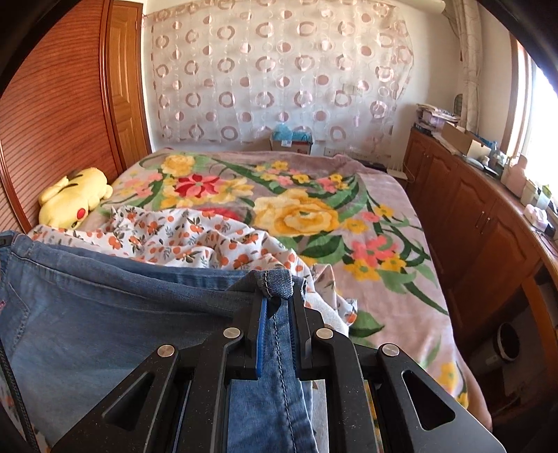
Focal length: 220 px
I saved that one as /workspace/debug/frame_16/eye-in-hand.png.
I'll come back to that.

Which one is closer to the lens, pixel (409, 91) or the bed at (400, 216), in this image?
the bed at (400, 216)
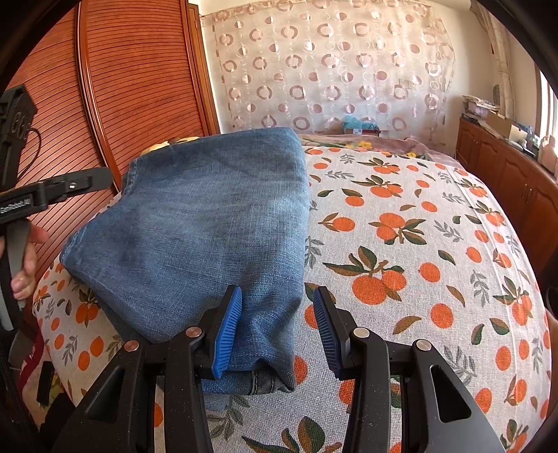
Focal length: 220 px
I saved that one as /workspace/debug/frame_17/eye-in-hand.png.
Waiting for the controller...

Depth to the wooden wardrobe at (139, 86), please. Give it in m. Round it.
0.62 m
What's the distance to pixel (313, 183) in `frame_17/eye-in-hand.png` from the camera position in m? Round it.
0.27 m
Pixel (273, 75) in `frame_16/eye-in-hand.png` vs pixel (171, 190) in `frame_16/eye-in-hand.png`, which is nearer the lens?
pixel (171, 190) in `frame_16/eye-in-hand.png`
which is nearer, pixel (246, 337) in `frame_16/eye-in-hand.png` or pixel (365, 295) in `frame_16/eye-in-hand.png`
pixel (246, 337) in `frame_16/eye-in-hand.png`
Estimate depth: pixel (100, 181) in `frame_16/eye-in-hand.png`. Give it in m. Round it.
0.63 m
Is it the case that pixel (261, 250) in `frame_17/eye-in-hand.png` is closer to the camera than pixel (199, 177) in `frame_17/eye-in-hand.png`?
yes
